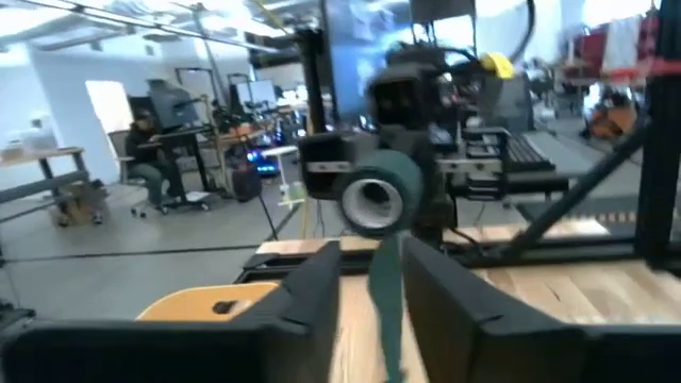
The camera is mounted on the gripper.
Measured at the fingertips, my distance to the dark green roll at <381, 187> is 0.115 m.
